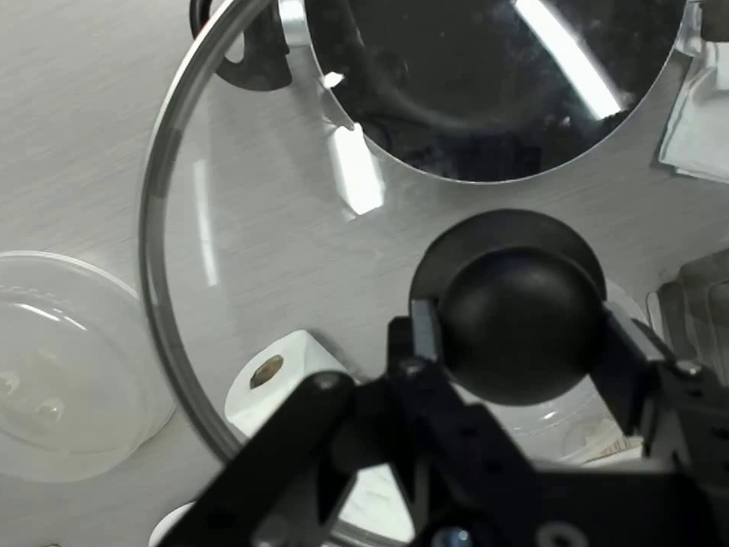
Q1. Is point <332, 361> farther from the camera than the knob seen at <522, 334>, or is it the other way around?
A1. point <332, 361>

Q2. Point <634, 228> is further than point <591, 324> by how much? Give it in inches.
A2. 14.5

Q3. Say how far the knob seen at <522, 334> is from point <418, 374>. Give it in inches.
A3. 1.8

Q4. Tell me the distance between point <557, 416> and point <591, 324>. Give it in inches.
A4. 19.3

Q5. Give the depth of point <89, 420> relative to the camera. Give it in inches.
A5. 23.4

